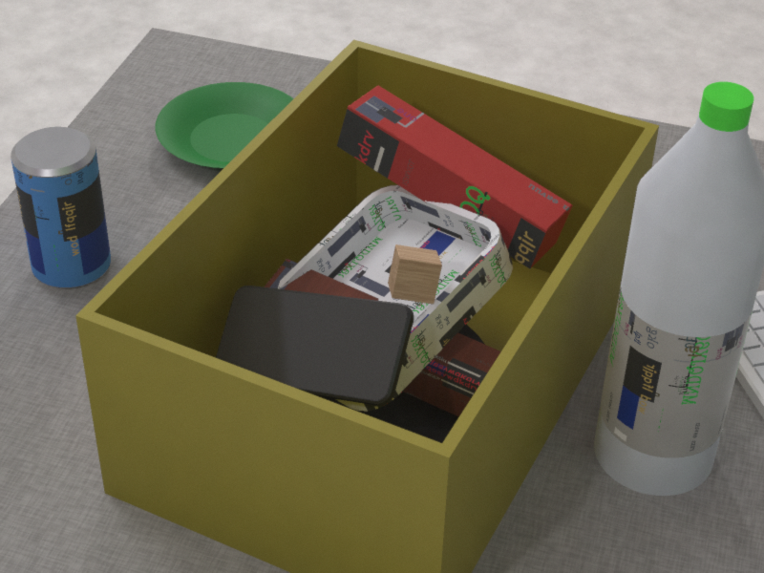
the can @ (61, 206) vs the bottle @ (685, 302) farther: the can
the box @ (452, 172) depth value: 1.03 m
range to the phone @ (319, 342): 0.97 m
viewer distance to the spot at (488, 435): 0.88 m
